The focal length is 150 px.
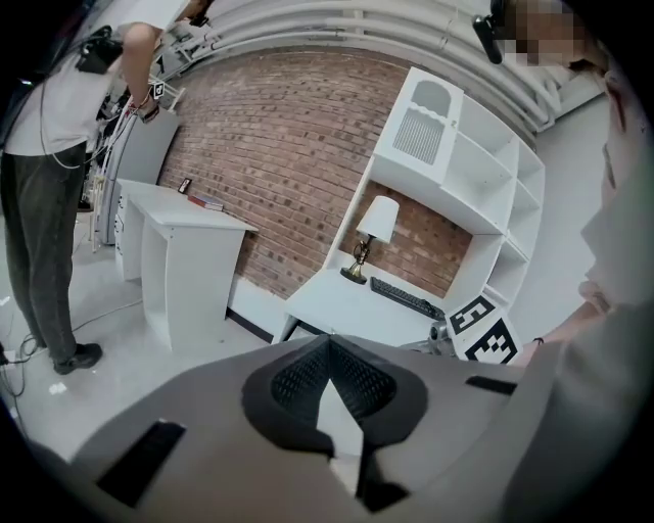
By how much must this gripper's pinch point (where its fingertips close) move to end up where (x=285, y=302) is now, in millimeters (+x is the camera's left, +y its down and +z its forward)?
(87, 26, 172)

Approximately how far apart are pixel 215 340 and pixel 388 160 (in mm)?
1400

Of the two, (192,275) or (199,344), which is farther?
(199,344)

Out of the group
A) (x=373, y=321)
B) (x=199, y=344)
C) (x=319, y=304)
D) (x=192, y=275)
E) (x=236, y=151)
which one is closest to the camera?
(x=319, y=304)

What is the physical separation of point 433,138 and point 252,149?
43.72 inches

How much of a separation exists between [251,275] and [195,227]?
0.562 m

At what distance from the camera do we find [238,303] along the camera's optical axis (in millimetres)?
1078

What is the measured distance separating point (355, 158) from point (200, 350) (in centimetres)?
150.0

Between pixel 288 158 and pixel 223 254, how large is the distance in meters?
0.720

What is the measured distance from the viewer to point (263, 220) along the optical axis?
3.161 ft

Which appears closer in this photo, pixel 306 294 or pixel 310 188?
pixel 306 294

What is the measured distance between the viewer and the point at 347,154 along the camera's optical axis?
0.824m

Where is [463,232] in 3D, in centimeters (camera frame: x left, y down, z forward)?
(-84.7, -17.8, 77.0)

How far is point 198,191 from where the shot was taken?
40.30 inches

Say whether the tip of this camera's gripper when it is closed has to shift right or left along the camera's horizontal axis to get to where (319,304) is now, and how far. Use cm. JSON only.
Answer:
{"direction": "left", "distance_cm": 2.6}

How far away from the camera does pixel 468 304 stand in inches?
6.00

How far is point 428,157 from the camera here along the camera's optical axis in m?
0.484

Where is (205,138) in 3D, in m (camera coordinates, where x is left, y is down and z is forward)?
(1.094, -1.109, 0.951)

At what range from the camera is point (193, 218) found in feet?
1.861

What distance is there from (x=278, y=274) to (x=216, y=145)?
1.221 meters

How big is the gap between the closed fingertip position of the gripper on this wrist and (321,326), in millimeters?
178

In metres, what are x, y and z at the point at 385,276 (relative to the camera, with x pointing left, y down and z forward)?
(-0.318, 0.084, 0.807)

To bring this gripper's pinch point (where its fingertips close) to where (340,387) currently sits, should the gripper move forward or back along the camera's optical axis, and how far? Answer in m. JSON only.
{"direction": "back", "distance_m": 0.021}

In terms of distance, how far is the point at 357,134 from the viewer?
0.793 metres

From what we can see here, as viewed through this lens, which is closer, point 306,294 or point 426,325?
point 306,294

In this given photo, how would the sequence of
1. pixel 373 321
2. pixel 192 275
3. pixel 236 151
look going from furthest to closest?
pixel 236 151
pixel 192 275
pixel 373 321

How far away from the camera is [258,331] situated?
1073 millimetres
